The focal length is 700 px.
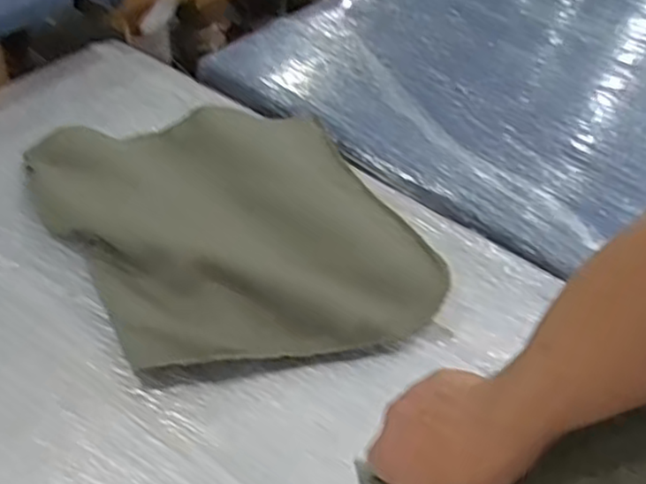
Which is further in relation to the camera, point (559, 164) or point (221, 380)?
point (559, 164)

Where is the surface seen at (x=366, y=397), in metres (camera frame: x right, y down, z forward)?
(0.048, 0.172, 0.777)

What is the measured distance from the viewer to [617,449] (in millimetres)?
382

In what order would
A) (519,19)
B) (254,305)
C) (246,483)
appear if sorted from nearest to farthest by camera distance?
(246,483), (254,305), (519,19)

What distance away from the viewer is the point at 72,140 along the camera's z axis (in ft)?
3.168

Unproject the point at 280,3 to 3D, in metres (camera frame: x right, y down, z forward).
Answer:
(-0.142, -0.796, 2.347)

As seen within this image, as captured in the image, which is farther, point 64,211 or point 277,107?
point 277,107

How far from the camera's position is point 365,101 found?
1.132 meters

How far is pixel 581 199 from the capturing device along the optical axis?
3.319 ft

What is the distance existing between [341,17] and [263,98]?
287 mm

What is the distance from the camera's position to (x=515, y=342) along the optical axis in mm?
839

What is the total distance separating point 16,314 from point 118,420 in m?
0.193

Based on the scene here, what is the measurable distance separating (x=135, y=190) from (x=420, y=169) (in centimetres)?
41.2

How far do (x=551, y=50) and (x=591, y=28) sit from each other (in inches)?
4.83

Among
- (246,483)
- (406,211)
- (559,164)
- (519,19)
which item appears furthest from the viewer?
(519,19)

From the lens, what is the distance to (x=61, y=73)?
114.0 centimetres

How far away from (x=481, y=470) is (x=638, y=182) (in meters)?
0.760

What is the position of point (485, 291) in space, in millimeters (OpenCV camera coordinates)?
(205, 62, 888)

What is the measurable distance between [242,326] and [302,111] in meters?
0.435

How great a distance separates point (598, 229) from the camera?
0.967m

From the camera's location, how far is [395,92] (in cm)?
115.6

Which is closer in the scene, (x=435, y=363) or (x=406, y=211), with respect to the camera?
(x=435, y=363)

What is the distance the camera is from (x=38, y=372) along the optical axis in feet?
2.508
